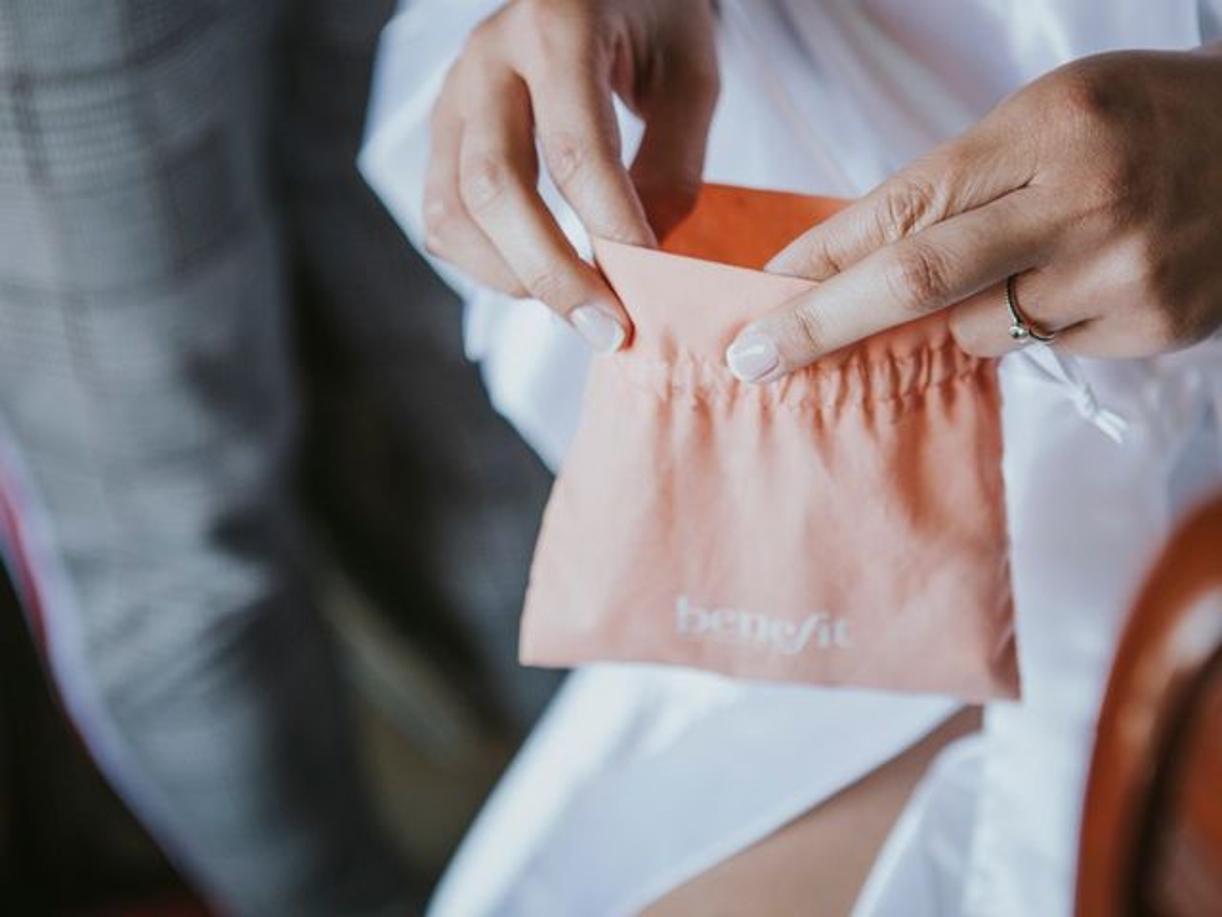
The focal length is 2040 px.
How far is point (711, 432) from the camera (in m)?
0.474
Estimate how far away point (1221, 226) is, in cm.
45.5
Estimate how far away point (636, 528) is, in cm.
48.1
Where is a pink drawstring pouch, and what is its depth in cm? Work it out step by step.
Position in the image: (774, 488)
Endpoints: (594, 251), (1014, 675)
Size in pixels = √((1014 − 594)² + (675 − 251)²) = 597 px
True size ≈ 14.0 cm
Depth = focal length × true size ÷ size in pixels = 2040 × 14.0 ÷ 597 = 47.8 cm
